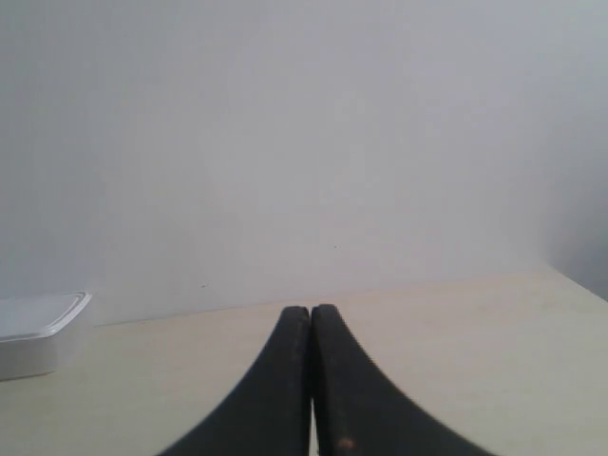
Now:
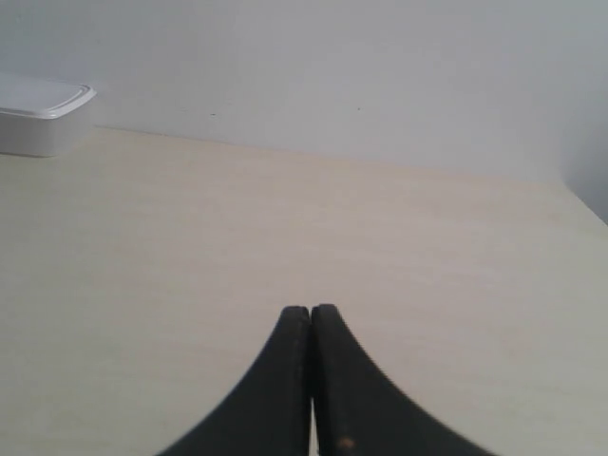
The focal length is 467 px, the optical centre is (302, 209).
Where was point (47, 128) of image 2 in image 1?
[49, 344]
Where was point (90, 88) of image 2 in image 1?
[86, 293]
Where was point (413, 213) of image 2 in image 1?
[413, 336]
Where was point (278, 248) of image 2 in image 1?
hidden
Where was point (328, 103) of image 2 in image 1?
[306, 249]
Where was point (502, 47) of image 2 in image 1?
[444, 166]
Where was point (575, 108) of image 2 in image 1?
[530, 199]
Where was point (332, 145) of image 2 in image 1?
[320, 286]
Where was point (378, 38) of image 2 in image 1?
[334, 185]
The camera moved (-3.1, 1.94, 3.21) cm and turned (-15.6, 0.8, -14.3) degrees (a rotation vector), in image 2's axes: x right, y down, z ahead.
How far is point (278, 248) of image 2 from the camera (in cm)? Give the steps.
Same point in image 1: hidden, so can't triangulate
Depth ≈ 47.3 cm
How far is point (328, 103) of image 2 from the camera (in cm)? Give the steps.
Same point in image 1: (306, 249)
Lens distortion: small
Corrected for the turn = (306, 249) rotated by (15.6, -0.8, 14.3) degrees = (305, 121)
Shift in x = 305 − 328 = -23 px
Pixels from centre = 305 − 302 = 3 px
Depth = (focal length × move right − pixels from centre × move ahead) / shift = (467 × (-3.1) − 3 × 3.21) / (-23) = (-1447.7 − 9.63) / (-23) = -1457.33 / (-23) = 63.4 cm
